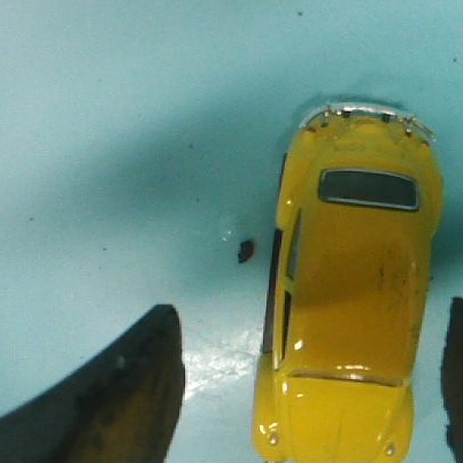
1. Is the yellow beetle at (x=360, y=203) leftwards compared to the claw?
no
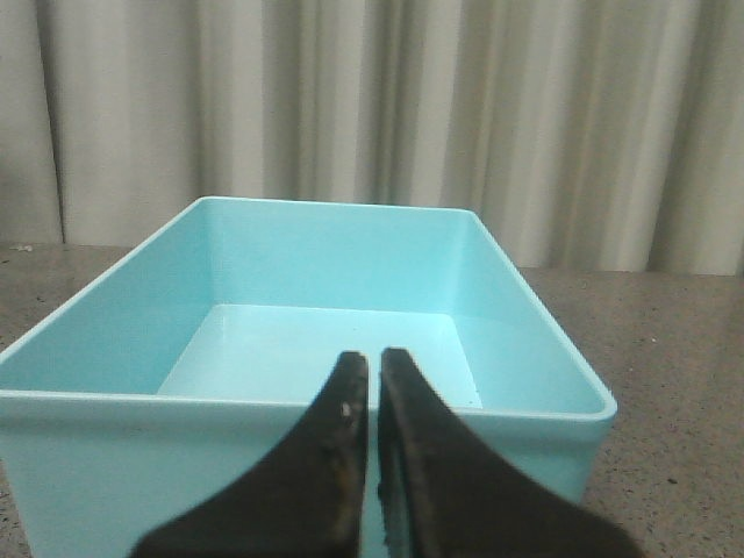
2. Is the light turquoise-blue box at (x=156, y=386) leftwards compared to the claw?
yes
